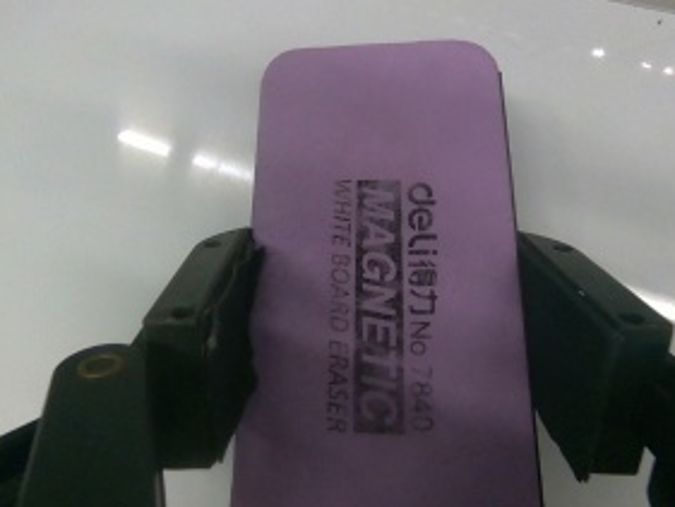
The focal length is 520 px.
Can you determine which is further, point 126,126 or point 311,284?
point 126,126

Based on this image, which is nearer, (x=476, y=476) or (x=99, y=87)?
(x=476, y=476)

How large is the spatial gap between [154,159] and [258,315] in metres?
0.07

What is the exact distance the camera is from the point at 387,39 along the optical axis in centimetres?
14.6

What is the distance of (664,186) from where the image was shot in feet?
0.43

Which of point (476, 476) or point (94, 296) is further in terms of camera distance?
point (94, 296)

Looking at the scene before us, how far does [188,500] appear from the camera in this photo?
0.370ft

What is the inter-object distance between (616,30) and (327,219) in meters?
0.11

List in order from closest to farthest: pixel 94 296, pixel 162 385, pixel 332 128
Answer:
pixel 162 385, pixel 332 128, pixel 94 296

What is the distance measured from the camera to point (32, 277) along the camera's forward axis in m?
0.13

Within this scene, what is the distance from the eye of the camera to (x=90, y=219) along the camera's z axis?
0.440 ft

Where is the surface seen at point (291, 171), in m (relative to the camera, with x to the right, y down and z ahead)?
(-0.008, -0.014, 0.092)

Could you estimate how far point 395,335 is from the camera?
3.21 inches

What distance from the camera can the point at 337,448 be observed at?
0.08 m

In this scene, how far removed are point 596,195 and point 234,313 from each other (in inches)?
3.87

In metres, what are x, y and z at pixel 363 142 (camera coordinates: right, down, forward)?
(0.005, -0.020, 0.092)

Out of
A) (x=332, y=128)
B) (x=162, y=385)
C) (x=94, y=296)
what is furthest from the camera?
(x=94, y=296)

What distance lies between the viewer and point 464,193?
88mm

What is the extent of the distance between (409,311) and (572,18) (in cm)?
11.1

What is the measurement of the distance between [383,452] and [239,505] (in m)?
0.02

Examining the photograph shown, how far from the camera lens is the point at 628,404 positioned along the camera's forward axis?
6.7 cm

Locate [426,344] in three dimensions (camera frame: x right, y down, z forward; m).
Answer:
(0.014, 0.014, 0.081)

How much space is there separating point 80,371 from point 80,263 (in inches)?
3.04
